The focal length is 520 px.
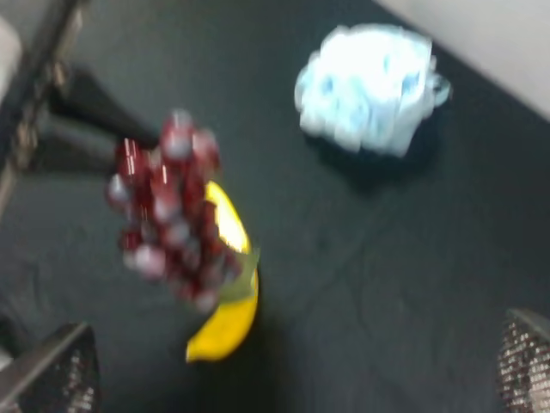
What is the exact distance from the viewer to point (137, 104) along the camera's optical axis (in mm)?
616

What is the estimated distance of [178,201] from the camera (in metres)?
0.29

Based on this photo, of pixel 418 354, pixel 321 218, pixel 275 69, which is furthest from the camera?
pixel 275 69

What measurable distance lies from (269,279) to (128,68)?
314mm

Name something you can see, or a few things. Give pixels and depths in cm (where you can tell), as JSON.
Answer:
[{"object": "light-blue mesh bath sponge", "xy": [369, 86]}, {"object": "grapes", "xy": [168, 219], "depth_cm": 29.4}]

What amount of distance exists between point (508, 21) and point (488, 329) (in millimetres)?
334

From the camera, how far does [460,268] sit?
539mm

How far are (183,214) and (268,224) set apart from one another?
0.26 m

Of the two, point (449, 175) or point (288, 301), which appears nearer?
point (288, 301)

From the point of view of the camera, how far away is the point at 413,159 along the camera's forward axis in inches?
23.31

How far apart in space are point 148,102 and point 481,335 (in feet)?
1.45

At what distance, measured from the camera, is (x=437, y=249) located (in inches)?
21.55

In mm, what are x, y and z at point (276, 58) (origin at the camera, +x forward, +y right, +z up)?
(648, -1, 184)

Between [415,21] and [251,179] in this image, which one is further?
[415,21]

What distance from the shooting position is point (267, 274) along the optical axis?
534mm

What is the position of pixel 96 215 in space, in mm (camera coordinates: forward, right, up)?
(556, -190, -9)

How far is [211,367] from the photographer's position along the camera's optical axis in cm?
49.6

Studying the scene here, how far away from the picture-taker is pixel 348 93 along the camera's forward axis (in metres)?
0.50
